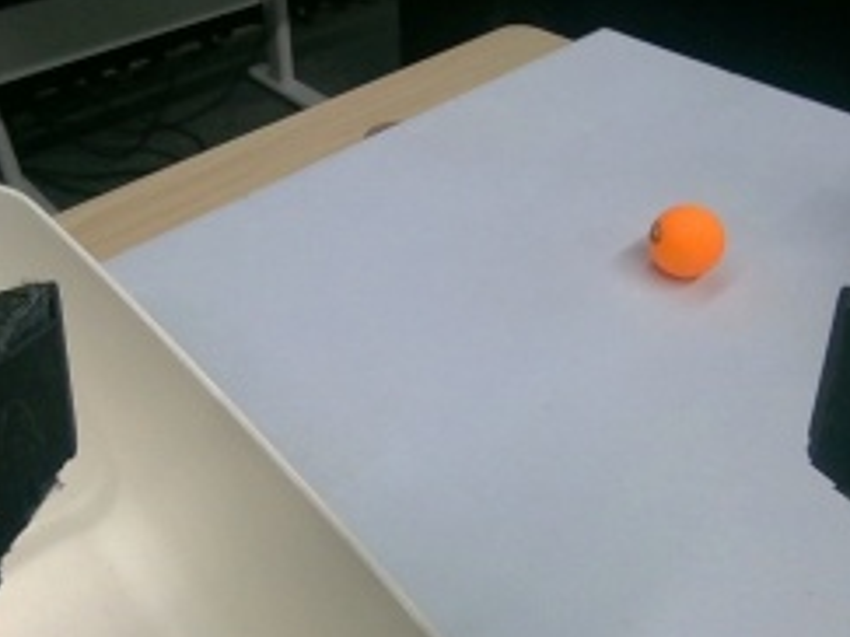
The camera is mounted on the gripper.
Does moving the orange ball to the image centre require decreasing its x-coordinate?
yes

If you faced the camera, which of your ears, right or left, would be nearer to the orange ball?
left

